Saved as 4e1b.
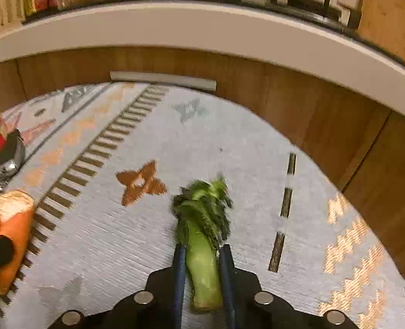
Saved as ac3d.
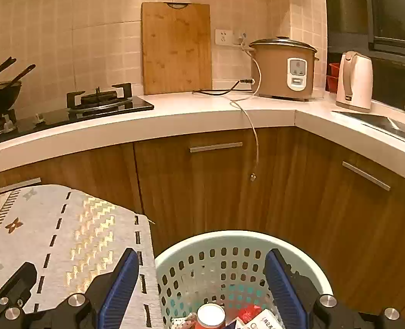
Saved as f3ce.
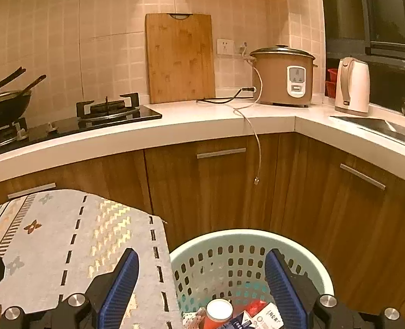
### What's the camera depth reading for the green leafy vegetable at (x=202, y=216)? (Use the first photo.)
0.128 meters

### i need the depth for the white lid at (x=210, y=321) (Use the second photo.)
0.356 meters

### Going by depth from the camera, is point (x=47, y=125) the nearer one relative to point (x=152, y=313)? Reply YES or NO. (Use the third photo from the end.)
NO

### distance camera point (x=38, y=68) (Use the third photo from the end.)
0.300 meters

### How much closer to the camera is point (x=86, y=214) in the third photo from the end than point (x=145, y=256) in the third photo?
0.139 meters

